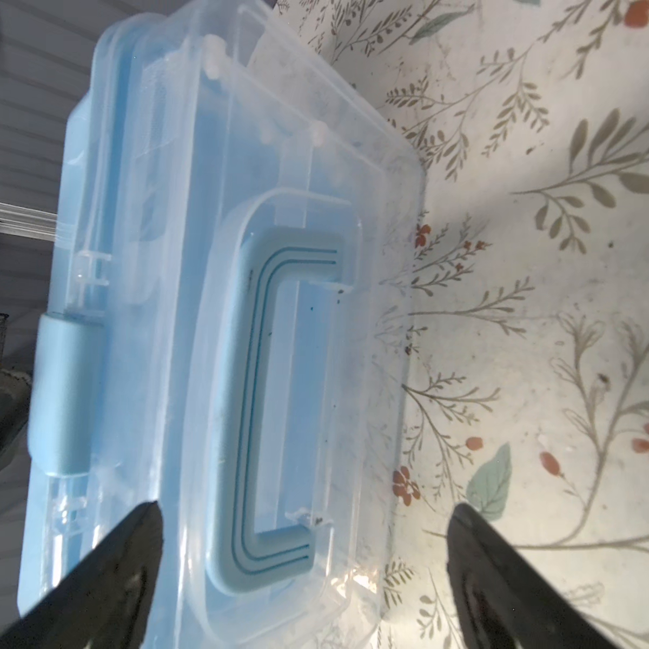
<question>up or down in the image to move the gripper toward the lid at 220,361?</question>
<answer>Up.</answer>
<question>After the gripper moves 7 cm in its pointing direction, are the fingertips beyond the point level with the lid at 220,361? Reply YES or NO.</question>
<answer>YES.</answer>
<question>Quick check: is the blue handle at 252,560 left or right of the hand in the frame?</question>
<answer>Left.</answer>
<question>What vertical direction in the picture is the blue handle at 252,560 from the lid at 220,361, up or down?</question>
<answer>Down.</answer>
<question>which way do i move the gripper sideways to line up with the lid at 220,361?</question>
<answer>Left.</answer>
